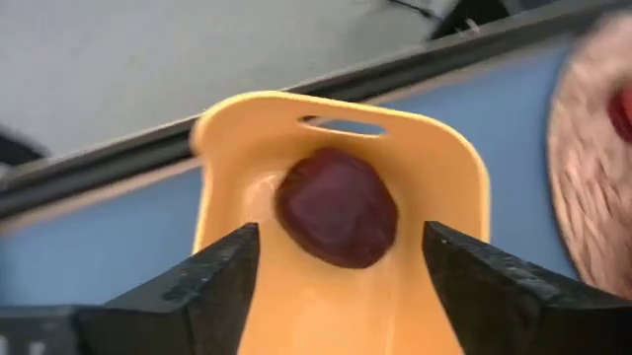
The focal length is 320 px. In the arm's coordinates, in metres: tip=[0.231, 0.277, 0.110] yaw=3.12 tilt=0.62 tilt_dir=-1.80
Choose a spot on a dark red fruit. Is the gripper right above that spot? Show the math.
Dark red fruit: pixel (338, 218)
Spot straight below the gripper: (320, 246)
Error right in the image ~ 0.010 m
Error up in the image ~ 0.014 m
Image right, in the arm's axes = (cos(yaw), sin(yaw)) = (cos(3.12), sin(3.12)) = (-1.000, 0.022)
Image up, in the arm's axes = (-sin(yaw), cos(yaw)) = (-0.022, -1.000)
Move = error right * image right + error up * image up = 0.010 * (-1.000, 0.022) + 0.014 * (-0.022, -1.000) = (-0.010, -0.014) m
Goal = tip + move = (0.231, 0.277) + (-0.010, -0.014) = (0.221, 0.263) m
Length of the move = sqrt((-0.010)**2 + (-0.014)**2) = 0.017 m
Lined up (within 0.02 m)? 0.017 < 0.02, so yes
